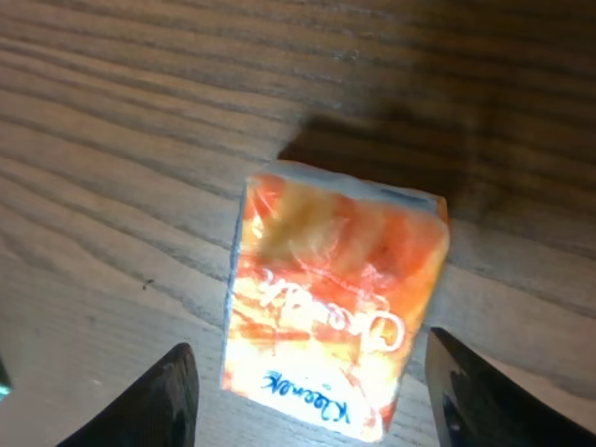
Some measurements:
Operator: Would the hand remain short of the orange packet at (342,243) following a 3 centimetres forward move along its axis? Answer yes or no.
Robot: no
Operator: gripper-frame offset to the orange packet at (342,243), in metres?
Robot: It's 0.011 metres to the right, 0.026 metres up and 0.015 metres forward in the gripper's frame.
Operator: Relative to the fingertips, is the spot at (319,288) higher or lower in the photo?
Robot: The spot at (319,288) is higher in the photo.
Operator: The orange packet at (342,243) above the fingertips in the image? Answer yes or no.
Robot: Yes.
